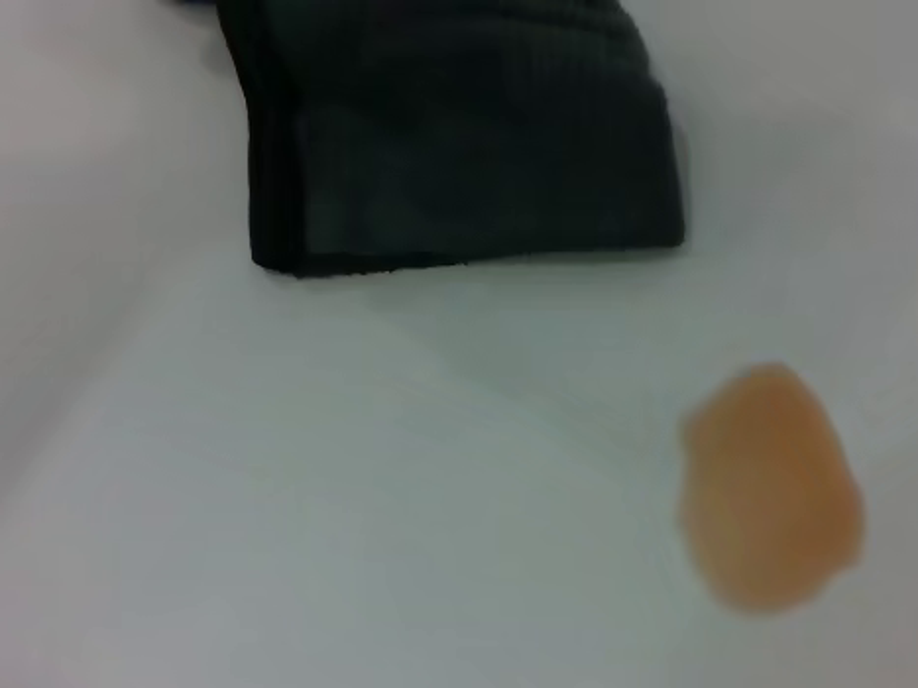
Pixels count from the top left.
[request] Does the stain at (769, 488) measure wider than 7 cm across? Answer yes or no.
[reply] No
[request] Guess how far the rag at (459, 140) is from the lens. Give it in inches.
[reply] 11
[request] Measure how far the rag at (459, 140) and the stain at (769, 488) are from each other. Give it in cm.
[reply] 11
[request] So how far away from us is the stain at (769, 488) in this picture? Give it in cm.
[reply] 25
